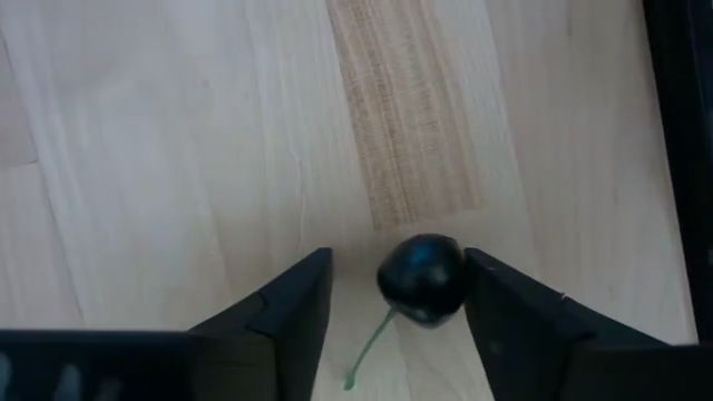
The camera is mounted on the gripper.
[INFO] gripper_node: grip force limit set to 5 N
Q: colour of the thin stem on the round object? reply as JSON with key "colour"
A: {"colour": "green"}
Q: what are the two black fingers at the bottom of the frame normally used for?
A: grasping and holding objects
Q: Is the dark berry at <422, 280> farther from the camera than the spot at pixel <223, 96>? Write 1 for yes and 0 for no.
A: 0
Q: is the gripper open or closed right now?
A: The gripper is open, with a clear gap between its fingers.
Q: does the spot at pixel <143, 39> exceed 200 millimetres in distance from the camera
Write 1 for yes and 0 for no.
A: 0
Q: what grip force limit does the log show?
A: 5 N
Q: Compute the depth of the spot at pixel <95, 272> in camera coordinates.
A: 124 millimetres
